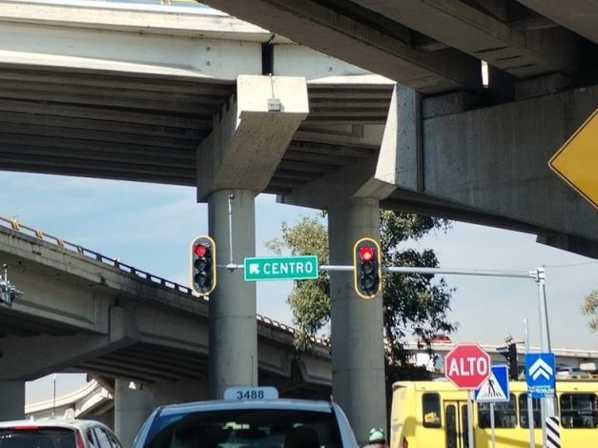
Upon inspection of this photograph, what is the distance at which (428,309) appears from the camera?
52.7m

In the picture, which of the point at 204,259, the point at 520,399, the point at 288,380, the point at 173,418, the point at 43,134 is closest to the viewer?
the point at 173,418

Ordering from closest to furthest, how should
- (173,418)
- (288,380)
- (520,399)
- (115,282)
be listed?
(173,418), (520,399), (115,282), (288,380)

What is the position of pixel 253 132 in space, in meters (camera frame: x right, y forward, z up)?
(-1.36, 37.22, 2.70)

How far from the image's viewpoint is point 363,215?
48274mm

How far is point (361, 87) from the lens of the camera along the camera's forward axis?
36503 mm

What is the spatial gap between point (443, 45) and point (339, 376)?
33643 mm

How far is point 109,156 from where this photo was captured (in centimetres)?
4535

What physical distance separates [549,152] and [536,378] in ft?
32.6

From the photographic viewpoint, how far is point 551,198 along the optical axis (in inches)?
627

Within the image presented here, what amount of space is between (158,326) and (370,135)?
1877cm

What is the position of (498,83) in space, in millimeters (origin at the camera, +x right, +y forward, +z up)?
(2891, 18121, 2041)

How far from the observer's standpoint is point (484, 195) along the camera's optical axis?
662 inches

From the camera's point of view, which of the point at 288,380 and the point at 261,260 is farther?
the point at 288,380

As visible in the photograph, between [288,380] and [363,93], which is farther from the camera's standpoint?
[288,380]

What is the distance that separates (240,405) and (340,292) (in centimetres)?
3947

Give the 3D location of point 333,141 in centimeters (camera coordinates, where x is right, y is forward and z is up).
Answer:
(117, 4252, 280)

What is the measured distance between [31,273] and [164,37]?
1600 centimetres

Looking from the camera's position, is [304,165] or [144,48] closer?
[144,48]

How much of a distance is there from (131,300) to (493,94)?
39.5 m

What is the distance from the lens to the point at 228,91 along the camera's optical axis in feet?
123

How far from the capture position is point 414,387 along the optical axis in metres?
33.1

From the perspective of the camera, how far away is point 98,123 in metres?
40.0
